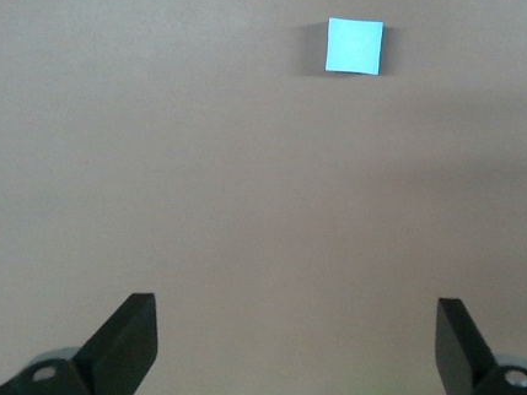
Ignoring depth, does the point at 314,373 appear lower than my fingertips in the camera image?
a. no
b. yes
b.
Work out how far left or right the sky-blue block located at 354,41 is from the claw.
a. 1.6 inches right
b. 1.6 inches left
a.
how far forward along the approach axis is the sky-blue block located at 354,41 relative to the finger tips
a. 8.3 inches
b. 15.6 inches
b.
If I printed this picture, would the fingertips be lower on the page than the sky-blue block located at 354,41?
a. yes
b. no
a.
